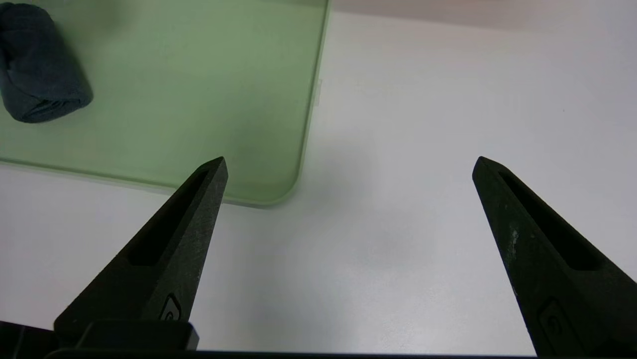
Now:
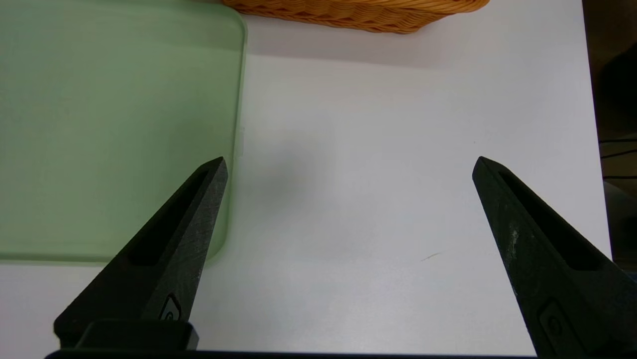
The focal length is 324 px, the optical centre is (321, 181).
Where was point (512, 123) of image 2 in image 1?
[611, 93]
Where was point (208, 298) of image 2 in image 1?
[274, 237]
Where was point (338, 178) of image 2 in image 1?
[411, 136]
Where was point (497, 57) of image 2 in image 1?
[599, 22]
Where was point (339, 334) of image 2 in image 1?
[399, 290]
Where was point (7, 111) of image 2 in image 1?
[120, 55]
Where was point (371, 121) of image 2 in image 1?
[450, 83]
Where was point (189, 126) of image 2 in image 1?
[271, 76]
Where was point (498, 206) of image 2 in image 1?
on the gripper
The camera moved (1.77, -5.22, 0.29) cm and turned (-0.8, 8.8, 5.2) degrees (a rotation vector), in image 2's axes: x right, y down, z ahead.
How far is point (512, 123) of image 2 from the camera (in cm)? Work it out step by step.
Same point in image 1: (611, 93)
Lens distortion: small
Without the rotation = (611, 93) rotated by (0.8, -8.8, -5.2) degrees = (525, 77)
Parallax in y = 77 - 123 = -46 px
Pixels from centre = 77 - 181 = -104 px
Depth = (focal length * move down - pixels from centre * move ahead) / parallax = (324 * (-5.22) - (-104) * 0.29) / (-46) = (-1691.28 - (-30.16)) / (-46) = -1661.12 / (-46) = 36.1 cm
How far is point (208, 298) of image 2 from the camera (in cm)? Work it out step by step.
Same point in image 1: (274, 237)
Lens distortion: small
Without the rotation = (274, 237) rotated by (0.8, -8.8, -5.2) degrees = (227, 241)
Parallax in y = 241 - 298 = -57 px
Pixels from centre = 241 - 181 = 60 px
Depth = (focal length * move down - pixels from centre * move ahead) / parallax = (324 * (-5.22) - 60 * 0.29) / (-57) = (-1691.28 - 17.4) / (-57) = -1708.68 / (-57) = 30.0 cm
